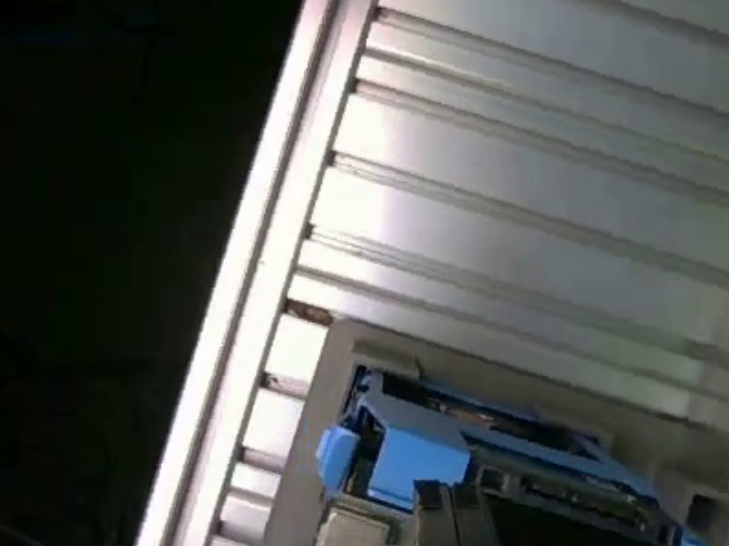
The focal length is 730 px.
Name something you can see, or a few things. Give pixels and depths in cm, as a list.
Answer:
- disk (493,451): 24.1 cm

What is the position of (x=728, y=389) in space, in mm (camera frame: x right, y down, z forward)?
(189, 60, 369)

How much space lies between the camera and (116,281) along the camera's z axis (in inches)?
47.78

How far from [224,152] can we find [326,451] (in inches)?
40.96

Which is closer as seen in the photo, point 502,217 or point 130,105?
point 502,217

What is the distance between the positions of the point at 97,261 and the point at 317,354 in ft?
3.074

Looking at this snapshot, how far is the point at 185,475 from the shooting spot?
380 millimetres

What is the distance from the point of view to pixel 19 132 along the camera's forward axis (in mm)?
1208

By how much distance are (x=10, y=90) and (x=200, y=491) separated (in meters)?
1.052

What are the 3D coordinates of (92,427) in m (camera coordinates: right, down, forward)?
(-0.449, 0.255, 1.227)

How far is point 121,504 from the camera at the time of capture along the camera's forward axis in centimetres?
123.0

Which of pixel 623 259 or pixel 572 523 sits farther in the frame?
pixel 623 259

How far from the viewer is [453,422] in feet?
0.849

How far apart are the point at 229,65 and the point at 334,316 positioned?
36.18 inches

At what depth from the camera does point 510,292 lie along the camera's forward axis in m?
0.373

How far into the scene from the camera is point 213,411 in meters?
0.383

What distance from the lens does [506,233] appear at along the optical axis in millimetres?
372

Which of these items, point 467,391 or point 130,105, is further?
point 130,105
